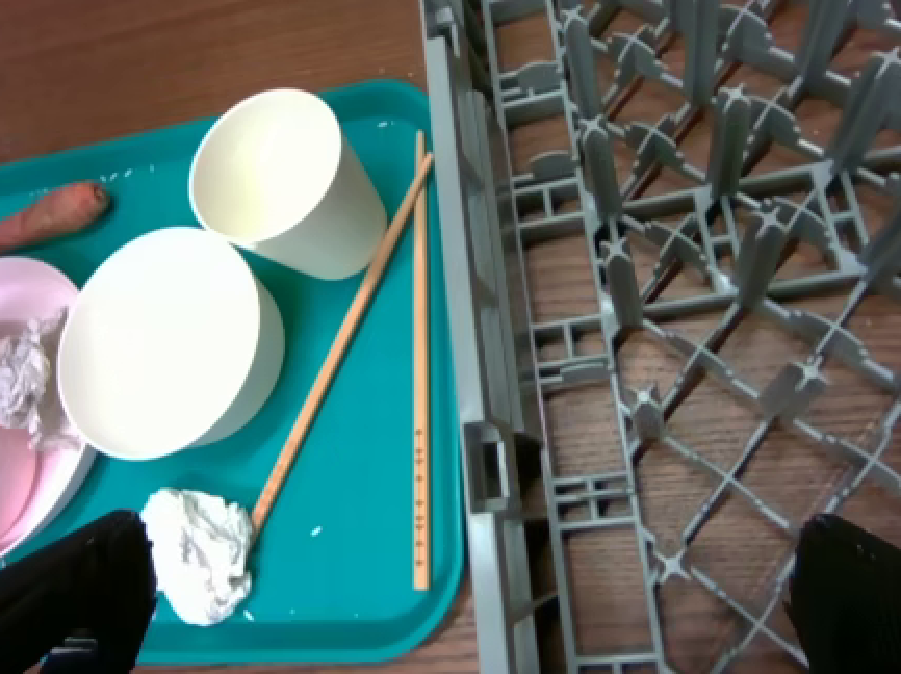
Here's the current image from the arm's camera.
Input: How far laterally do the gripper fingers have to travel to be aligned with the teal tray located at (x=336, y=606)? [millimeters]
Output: left by 65 millimeters
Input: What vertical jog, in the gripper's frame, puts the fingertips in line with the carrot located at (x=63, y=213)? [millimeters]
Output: down by 52 millimeters
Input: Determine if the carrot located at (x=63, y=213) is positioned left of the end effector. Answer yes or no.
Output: yes
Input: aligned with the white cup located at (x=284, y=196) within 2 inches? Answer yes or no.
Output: no
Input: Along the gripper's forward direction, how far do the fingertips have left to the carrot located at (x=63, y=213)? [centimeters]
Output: 32.6 centimeters
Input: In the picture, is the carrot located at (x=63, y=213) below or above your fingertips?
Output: above
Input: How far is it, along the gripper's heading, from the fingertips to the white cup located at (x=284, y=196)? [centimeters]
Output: 26.5 centimeters
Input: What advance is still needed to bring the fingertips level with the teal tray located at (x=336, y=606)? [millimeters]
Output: 159 millimeters
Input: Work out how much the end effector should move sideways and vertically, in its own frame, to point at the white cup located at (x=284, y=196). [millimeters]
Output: left by 98 millimeters / down by 24 millimeters
